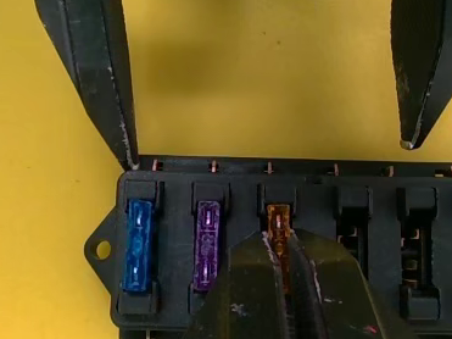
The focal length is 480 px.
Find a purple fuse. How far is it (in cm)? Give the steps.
Pixel: (207, 217)
Endpoints: (204, 291), (209, 201)
Size in the image = √((209 - 204)² + (291 - 201)²) = 90 px
Real size ≈ 2.1 cm
Distance from the camera = focal length × real size / size in the image = 480 × 2.1 / 90 = 11.2 cm
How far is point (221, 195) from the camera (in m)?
0.116
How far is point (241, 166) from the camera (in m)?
0.129
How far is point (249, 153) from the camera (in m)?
0.139
